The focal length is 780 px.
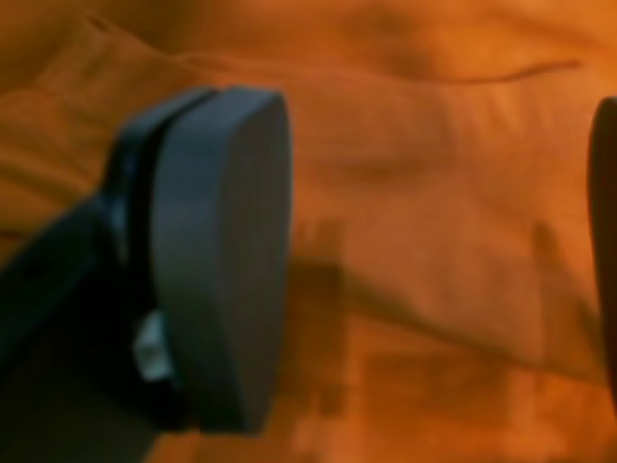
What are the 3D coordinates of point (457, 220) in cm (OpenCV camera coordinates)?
(3.8, -0.3, 19.1)

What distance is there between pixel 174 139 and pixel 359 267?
10.9cm

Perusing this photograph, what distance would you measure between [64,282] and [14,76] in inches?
5.57

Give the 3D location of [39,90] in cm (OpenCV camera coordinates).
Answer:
(-6.5, -3.5, 20.7)

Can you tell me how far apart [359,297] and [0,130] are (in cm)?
9.9

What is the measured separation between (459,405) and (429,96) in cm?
7.8

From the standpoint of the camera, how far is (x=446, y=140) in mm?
192

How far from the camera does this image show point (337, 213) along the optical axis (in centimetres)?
19.6

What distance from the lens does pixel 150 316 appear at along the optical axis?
90 millimetres

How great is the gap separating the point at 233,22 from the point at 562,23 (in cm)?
8.2

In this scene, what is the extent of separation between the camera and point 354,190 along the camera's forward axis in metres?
0.196

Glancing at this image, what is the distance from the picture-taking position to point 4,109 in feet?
0.686

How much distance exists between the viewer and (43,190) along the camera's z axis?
8.07 inches

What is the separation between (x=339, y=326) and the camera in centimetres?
19.9

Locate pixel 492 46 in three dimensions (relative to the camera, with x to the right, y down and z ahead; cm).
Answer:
(4.6, -4.6, 18.9)

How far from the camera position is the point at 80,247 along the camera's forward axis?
89 millimetres

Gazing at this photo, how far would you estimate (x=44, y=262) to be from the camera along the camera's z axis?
0.088 meters

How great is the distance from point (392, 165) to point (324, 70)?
0.029m
